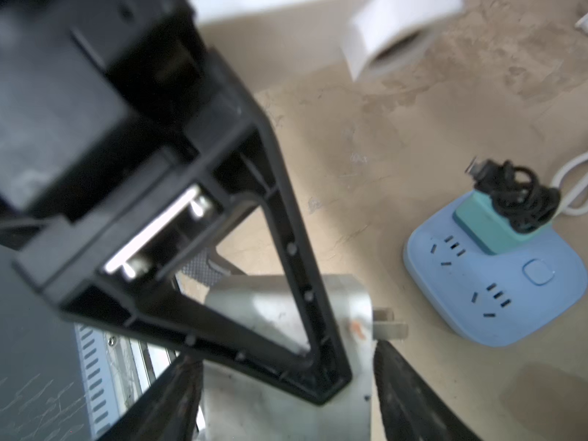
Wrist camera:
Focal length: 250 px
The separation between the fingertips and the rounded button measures 8 in.
